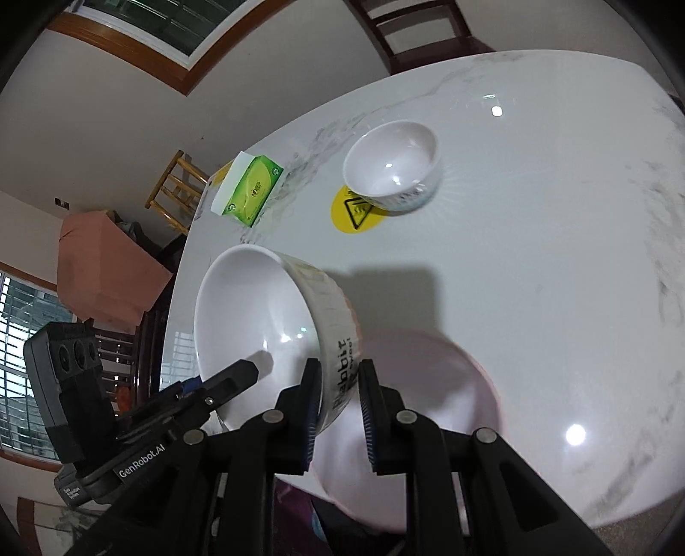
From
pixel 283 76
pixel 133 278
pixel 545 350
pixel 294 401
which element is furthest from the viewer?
pixel 133 278

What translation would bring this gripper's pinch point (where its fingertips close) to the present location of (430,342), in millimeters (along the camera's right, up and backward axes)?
(59, 6, -33)

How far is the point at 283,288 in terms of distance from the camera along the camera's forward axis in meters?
0.172

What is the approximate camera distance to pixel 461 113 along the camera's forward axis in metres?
0.280

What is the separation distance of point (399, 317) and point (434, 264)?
0.066 metres

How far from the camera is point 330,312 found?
116 mm

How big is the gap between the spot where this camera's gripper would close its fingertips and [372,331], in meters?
0.154

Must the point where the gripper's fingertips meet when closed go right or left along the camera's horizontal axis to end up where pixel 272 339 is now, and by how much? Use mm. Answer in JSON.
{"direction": "left", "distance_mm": 49}

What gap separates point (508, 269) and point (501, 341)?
0.225 ft

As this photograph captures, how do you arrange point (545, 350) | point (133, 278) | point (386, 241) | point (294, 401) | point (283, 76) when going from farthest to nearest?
point (133, 278)
point (283, 76)
point (386, 241)
point (545, 350)
point (294, 401)

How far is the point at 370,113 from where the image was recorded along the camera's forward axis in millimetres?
385

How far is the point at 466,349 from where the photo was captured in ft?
0.717

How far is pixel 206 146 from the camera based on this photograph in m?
1.171

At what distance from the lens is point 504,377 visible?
19.1cm

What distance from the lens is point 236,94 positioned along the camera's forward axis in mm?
877

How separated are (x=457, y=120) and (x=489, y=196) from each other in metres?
0.146

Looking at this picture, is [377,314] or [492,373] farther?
[377,314]

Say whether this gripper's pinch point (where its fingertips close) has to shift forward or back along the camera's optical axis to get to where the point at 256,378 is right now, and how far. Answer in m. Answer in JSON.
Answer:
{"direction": "forward", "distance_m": 0.033}

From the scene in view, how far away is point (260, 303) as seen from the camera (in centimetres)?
17.5

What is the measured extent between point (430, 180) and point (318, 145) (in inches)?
11.75

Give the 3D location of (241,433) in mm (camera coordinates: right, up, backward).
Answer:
(-30, -43, -69)

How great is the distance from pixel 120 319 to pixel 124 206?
1.010 m

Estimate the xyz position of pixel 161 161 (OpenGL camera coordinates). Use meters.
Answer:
(-1.124, 0.850, -1.225)

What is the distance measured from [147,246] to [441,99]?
2.844 meters

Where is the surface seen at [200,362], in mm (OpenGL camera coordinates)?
(-95, -46, -159)

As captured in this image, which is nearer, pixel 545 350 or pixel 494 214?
pixel 545 350

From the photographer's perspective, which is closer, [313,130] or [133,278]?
[313,130]
